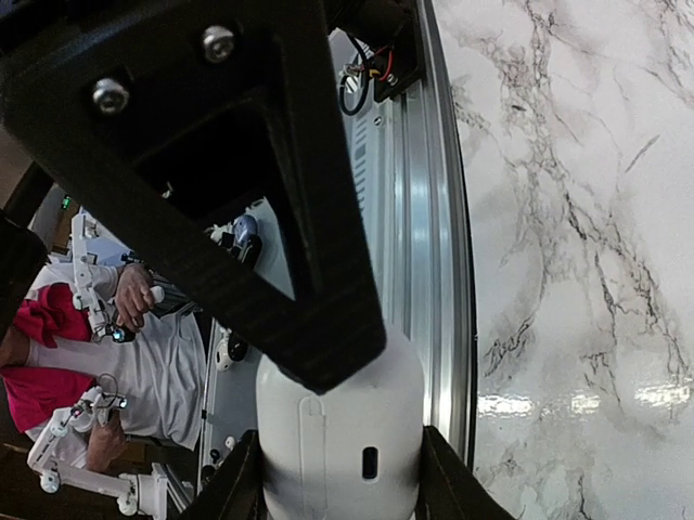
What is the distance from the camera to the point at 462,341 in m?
0.220

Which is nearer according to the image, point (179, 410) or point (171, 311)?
point (179, 410)

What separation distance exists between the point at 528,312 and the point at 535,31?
0.203 metres

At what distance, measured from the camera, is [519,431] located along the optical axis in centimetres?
16.9

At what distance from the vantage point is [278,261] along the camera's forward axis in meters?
0.491

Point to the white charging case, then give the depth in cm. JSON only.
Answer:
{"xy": [338, 433], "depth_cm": 7.3}

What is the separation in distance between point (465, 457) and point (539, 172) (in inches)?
6.90

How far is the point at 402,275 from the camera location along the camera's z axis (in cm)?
28.2

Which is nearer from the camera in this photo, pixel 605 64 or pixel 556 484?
pixel 556 484

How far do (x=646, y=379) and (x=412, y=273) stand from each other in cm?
17.9

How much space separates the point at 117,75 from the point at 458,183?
9.51 inches

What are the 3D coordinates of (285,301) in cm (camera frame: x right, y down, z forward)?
(-0.8, 0.7, 6.0)

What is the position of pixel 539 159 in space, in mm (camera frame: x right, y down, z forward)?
(123, -60, 200)

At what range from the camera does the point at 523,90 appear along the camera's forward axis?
218 mm

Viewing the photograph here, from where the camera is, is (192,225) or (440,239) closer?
(192,225)

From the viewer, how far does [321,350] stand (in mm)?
61

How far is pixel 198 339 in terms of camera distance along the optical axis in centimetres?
87.5

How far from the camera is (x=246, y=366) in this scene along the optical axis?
49.5 cm
